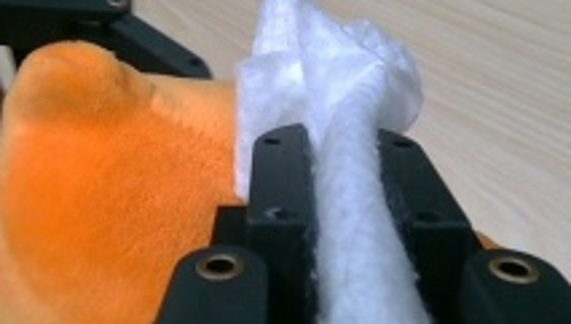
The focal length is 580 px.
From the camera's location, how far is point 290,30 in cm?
15.9

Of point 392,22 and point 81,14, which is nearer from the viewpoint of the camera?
point 81,14

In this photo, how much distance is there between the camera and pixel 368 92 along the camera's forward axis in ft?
0.422

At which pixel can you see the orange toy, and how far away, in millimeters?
[95, 199], 115 millimeters

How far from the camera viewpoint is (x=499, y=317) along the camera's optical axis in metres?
0.063

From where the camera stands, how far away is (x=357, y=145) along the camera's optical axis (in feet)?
0.325

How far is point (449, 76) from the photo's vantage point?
0.289m

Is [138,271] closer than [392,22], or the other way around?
[138,271]

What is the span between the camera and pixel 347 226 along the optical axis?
3.27 inches

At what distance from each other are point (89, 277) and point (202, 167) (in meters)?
0.033

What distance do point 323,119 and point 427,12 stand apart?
236 mm

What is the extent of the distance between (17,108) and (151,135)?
2.8 cm

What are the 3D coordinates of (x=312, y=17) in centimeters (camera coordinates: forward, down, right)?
(16.1, -4.1, 0.7)

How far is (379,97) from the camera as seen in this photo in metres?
0.131

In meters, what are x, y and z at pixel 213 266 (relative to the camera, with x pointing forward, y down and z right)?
(0.072, 0.013, -0.009)

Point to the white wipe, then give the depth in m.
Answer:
(349, 223), 0.083 m

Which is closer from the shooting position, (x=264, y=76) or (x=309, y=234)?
(x=309, y=234)

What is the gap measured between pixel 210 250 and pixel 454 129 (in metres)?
0.211

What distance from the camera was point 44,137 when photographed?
11.5 cm
